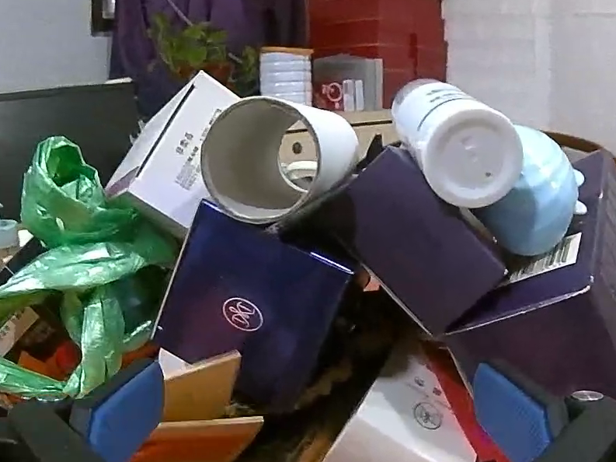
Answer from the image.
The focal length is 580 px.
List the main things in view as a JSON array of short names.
["green plastic bag", "white boxes", "dark blue box", "dark purple boxes", "hollow white tube", "white bottle", "light blue rounded object", "green plant", "red boxes", "gripper fingers with blue pads"]
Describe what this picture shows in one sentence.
A gripper with blue pads faces a cluttered pile of dark and white boxes, a hollow white tube, a white bottle, a light blue rounded object and a crumpled green plastic bag.
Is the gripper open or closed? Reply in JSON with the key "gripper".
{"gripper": "open"}
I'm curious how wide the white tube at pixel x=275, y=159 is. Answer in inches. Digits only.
1.9
